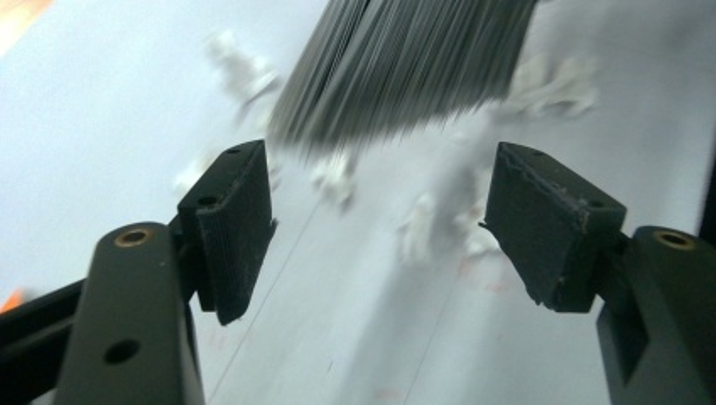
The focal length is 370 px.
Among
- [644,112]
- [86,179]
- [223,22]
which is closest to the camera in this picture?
[644,112]

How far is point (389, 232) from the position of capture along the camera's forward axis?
0.717ft

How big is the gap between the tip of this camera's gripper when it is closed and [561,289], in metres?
0.054

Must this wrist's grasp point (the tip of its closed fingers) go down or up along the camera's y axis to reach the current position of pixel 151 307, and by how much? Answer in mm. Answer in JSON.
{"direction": "down", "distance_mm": 22}

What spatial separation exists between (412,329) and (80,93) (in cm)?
29.6

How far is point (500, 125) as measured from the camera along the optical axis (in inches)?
9.21

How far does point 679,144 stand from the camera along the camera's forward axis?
8.69 inches

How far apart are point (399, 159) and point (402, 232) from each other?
4.8 centimetres

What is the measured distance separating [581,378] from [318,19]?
0.286 m

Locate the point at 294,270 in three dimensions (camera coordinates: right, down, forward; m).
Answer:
(-0.037, 0.040, 0.216)

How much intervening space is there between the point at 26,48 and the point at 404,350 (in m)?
0.375

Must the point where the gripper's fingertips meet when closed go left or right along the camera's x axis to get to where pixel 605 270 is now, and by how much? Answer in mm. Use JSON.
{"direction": "right", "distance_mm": 47}

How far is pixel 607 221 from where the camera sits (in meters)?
0.075

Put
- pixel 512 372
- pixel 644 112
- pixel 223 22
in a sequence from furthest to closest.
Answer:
pixel 223 22 → pixel 644 112 → pixel 512 372

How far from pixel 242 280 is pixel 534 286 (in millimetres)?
73

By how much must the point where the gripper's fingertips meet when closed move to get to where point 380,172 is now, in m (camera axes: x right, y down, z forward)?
(0.010, -0.014, 0.124)

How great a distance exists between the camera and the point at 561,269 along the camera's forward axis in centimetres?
8.2

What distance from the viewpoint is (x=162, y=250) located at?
7.2 cm

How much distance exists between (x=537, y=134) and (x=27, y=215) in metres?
0.339

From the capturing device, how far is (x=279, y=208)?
0.755 ft

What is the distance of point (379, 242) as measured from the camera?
21.7 cm

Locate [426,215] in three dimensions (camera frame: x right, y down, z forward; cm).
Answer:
(4.1, 0.7, 21.9)

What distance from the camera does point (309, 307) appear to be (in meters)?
0.208

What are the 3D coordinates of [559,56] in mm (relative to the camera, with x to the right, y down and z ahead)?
(137, -100, 248)

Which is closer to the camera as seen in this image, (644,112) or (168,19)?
(644,112)

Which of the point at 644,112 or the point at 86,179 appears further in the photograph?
the point at 86,179
